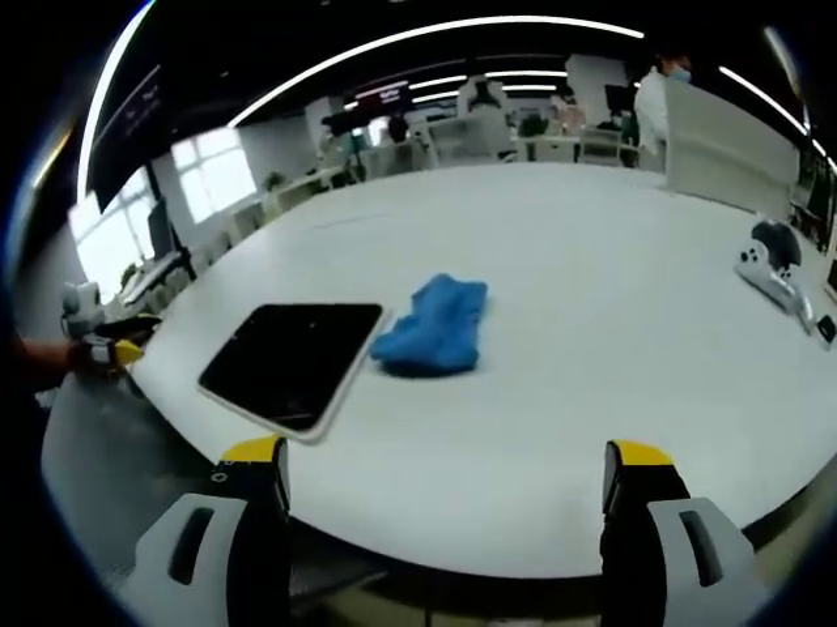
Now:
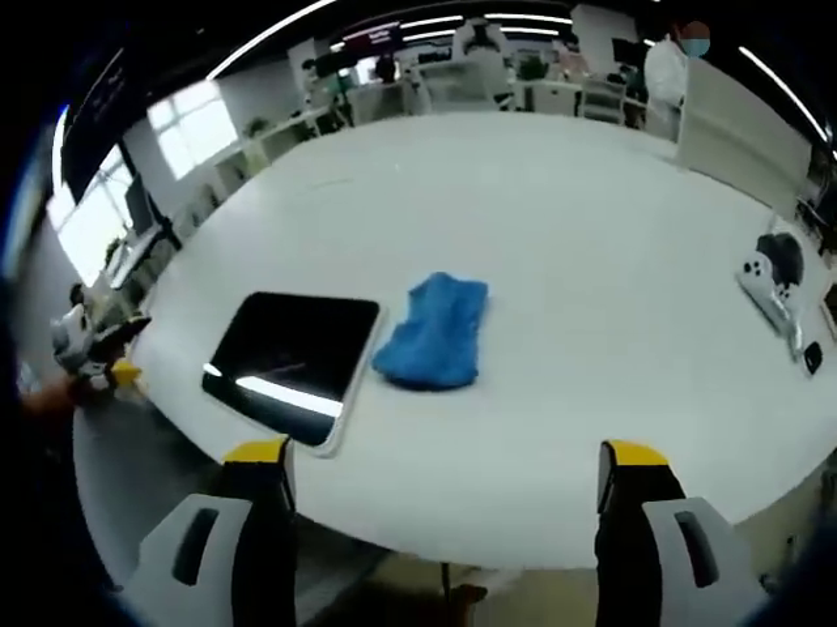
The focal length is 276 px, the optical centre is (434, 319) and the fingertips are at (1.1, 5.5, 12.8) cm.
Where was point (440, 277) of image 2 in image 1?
[441, 278]
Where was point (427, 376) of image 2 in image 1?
[424, 357]
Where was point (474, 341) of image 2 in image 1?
[473, 330]
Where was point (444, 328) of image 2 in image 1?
[443, 316]
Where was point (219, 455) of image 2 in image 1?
[212, 454]
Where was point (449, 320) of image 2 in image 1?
[448, 309]
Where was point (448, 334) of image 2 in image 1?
[447, 321]
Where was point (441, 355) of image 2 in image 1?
[439, 338]
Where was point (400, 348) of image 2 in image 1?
[399, 335]
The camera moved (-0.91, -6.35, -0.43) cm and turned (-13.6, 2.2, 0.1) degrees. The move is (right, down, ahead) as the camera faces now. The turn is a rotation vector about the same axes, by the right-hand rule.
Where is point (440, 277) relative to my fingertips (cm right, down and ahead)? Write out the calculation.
In image 1: (441, 278)
Lens distortion: small
With the camera's turn undone = (441, 278) rotated by (13.6, -2.2, -0.1) degrees = (430, 207)
Disparity in y = 207 - 277 = -70 px
Pixels from centre = 207 - 319 = -112 px
Depth = (focal length × move down - pixels from centre × move ahead) / disparity = (276 × (-6.35) - (-112) × (-0.43)) / (-70) = (-1752.6 - 48.16) / (-70) = -1800.76 / (-70) = 25.7 cm
Right of the camera = (x - centre x) × depth / focal length = (440 - 434) × 25.7 / 276 = 0.6 cm
Down from the camera = (y - centre y) × depth / focal length = (277 - 319) × 25.7 / 276 = -3.9 cm
Offset = (right, down, depth) - fingertips = (0.6, -3.9, 25.7) - (1.1, 5.5, 12.8) = (-0.5, -9.4, 12.9) cm
Between the fingers? no
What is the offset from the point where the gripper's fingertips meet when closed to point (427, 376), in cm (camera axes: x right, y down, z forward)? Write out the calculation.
In image 1: (424, 357)
Lens distortion: small
With the camera's turn undone = (424, 357) rotated by (13.6, -2.2, -0.1) degrees = (413, 291)
Disparity in y = 291 - 376 = -85 px
Pixels from centre = 291 - 319 = -28 px
Depth = (focal length × move down - pixels from centre × move ahead) / disparity = (276 × (-6.35) - (-28) × (-0.43)) / (-85) = (-1752.6 - 12.04) / (-85) = -1764.64 / (-85) = 20.8 cm
Right of the camera = (x - centre x) × depth / focal length = (427 - 434) × 20.8 / 276 = -0.5 cm
Down from the camera = (y - centre y) × depth / focal length = (376 - 319) × 20.8 / 276 = 4.3 cm
Offset = (right, down, depth) - fingertips = (-0.5, 4.3, 20.8) - (1.1, 5.5, 12.8) = (-1.6, -1.2, 8.0) cm
Between the fingers? no
